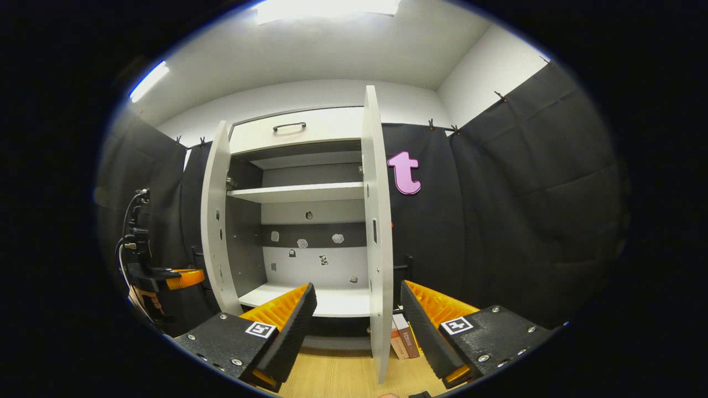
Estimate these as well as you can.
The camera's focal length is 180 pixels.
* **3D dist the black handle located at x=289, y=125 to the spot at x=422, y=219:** 14.3 in
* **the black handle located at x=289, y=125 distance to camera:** 8.5 in
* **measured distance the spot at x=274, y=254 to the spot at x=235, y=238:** 3.9 in
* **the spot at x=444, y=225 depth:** 16.0 in
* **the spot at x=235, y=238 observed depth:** 9.5 in
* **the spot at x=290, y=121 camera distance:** 8.9 in
